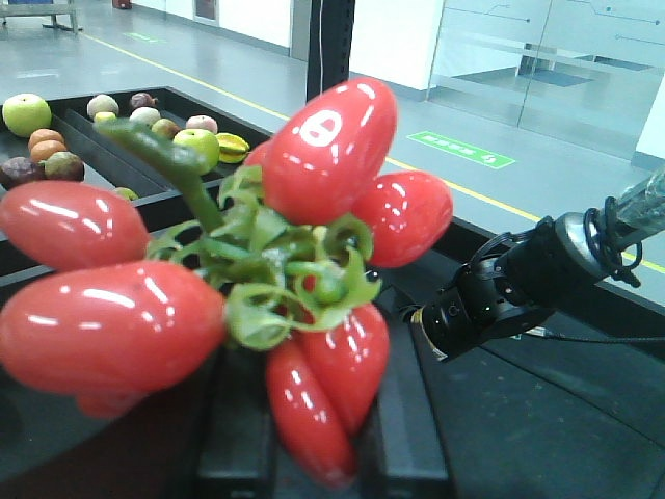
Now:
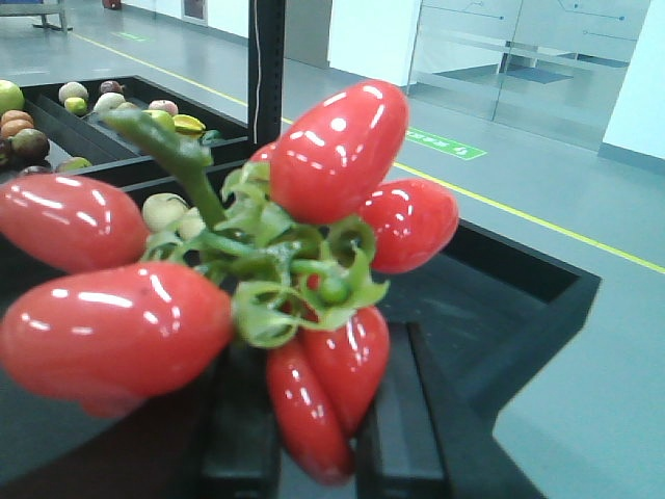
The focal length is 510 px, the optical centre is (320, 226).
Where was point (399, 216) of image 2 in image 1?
moved
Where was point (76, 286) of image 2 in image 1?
on the gripper
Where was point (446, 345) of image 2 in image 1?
[584, 434]
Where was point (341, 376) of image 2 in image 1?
moved
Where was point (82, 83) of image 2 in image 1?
[112, 96]
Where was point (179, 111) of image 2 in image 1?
[219, 129]
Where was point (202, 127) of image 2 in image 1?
[246, 146]
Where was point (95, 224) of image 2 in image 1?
moved
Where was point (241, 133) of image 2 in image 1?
hidden
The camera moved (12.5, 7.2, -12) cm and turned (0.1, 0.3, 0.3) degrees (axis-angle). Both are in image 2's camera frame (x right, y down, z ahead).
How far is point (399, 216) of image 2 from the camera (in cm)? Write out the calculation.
In image 1: it moved, so can't triangulate
Depth ≈ 13.1 cm
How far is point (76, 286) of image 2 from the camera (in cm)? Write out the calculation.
In image 1: it moves with the camera, so can't triangulate
Depth ≈ 8.9 cm
